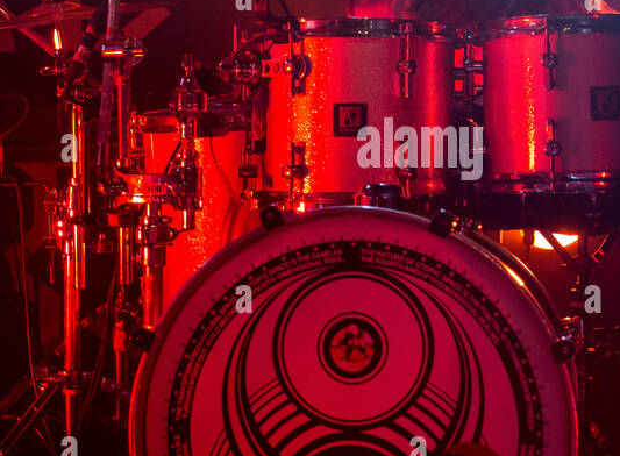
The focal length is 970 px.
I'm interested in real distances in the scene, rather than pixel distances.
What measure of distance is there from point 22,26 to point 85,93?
15.0 inches

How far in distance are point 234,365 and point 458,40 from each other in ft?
4.80

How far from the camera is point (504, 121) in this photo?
3103 mm

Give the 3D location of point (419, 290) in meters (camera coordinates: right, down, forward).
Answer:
(0.25, 0.14, 2.23)

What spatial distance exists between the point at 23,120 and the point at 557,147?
9.01ft

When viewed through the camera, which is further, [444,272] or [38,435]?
[38,435]

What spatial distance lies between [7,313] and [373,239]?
3.08 meters

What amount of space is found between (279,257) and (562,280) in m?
2.27

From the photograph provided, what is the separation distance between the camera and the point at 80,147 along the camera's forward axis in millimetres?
3144

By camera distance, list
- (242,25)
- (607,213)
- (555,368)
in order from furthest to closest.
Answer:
1. (242,25)
2. (607,213)
3. (555,368)

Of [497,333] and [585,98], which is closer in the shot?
[497,333]

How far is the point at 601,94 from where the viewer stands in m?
2.96

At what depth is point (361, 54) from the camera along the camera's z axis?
3.06 meters

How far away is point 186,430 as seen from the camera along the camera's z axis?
7.62 ft

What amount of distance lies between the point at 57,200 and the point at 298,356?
48.1 inches

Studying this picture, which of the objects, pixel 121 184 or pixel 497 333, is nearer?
pixel 497 333

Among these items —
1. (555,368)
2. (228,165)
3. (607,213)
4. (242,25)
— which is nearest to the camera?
(555,368)

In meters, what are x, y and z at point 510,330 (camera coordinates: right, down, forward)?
(0.45, 0.23, 2.17)

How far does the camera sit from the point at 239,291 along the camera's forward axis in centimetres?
229

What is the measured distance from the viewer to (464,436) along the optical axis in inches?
86.8

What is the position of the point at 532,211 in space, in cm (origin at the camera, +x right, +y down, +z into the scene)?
(69, -5, 299)

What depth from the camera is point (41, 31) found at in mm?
4547

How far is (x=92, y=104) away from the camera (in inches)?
146
